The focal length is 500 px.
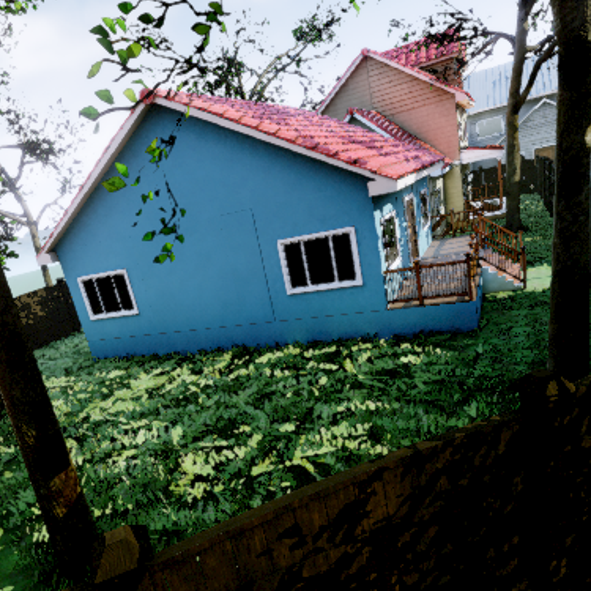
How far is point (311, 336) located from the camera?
13607 mm

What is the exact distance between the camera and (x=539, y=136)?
42091 mm

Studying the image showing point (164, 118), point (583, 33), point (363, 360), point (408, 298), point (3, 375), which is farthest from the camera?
point (164, 118)

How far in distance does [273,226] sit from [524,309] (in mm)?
6588

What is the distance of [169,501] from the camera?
23.1ft

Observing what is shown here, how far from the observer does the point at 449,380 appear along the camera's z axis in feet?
32.1

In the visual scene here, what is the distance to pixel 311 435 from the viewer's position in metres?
8.42

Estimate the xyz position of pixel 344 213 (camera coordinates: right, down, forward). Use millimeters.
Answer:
(1090, -1835, 12532)

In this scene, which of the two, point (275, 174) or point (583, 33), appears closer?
point (583, 33)

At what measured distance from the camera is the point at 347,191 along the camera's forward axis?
1239 cm

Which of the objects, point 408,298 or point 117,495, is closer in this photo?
point 117,495

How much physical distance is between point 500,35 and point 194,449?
2276 cm

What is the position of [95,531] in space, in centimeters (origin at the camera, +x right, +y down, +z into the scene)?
(-259, 304, 592)

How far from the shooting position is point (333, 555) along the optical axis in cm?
296

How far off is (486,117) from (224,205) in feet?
126

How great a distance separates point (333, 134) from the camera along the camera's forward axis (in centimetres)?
1535

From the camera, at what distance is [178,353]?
15.3 metres

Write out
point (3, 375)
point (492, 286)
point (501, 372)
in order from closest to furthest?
point (3, 375), point (501, 372), point (492, 286)

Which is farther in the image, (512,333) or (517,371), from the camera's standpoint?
(512,333)

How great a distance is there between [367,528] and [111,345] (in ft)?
47.9

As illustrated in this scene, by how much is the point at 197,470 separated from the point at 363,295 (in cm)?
655

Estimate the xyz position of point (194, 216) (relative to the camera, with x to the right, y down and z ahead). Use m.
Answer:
(-2.76, -2.03, 13.87)

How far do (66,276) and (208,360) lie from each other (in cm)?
591
